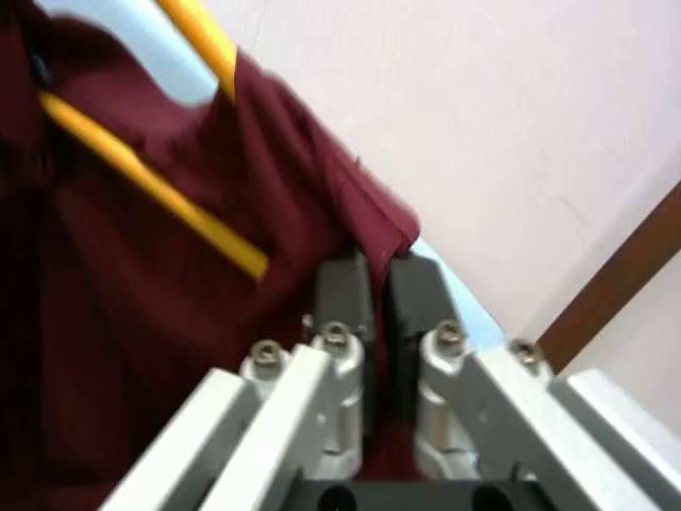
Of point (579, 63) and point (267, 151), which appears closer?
point (267, 151)

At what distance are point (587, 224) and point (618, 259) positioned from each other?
0.357 feet

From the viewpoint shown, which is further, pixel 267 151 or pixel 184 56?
pixel 184 56

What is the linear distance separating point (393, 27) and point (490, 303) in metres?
0.445

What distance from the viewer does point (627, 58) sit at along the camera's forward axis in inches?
21.14

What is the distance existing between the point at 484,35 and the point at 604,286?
362 mm

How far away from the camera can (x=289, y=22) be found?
0.672 m

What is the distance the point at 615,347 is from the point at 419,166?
0.460 m

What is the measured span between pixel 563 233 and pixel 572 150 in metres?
0.113

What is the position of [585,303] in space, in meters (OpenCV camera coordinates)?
(0.399, 0.054, 0.548)

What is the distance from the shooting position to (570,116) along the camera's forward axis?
0.579 m

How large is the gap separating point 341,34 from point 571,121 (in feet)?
1.390

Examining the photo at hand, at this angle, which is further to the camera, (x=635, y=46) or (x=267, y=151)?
(x=635, y=46)

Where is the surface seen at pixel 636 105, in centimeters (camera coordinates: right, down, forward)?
(48.4, -18.5, 55.0)

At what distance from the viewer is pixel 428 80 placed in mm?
628

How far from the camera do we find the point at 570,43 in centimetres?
55.2

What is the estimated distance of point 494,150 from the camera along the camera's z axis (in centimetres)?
62.8

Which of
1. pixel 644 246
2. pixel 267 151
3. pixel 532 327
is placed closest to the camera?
pixel 267 151

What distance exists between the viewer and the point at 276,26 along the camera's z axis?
26.82 inches

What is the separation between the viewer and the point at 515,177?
0.629 metres

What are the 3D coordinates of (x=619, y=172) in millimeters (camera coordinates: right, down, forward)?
(482, -110, 581)

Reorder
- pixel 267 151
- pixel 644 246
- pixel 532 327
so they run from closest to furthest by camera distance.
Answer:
pixel 267 151 < pixel 644 246 < pixel 532 327

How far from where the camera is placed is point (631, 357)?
0.663 metres
